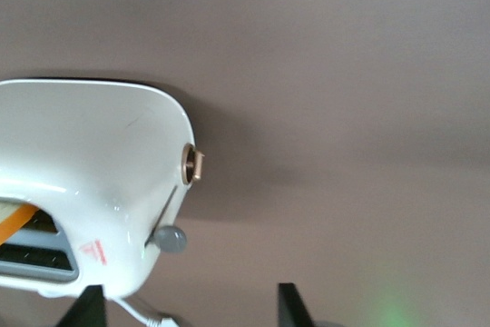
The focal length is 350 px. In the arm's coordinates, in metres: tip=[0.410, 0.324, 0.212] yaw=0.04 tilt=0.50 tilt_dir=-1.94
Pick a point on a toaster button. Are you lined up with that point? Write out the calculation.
Toaster button: at (168, 240)
Where the gripper would land: (254, 95)
Gap right in the image ≈ -0.041 m
Gap up in the image ≈ -0.051 m
Image right, in the arm's axes = (cos(yaw), sin(yaw)) = (cos(0.04), sin(0.04)) = (0.999, 0.040)
Image up, in the arm's axes = (-sin(yaw), cos(yaw)) = (-0.040, 0.999)
Move = gap right × image right + gap up × image up = -0.041 × (0.999, 0.040) + (-0.051) × (-0.040, 0.999) = (-0.039, -0.053) m
Goal = tip + move = (0.410, 0.324) + (-0.039, -0.053) = (0.371, 0.271) m
Distance to move = √((-0.039)² + (-0.053)²) = 0.066 m
Lined up (within 0.02 m)? 0.066 ≥ 0.02, so no
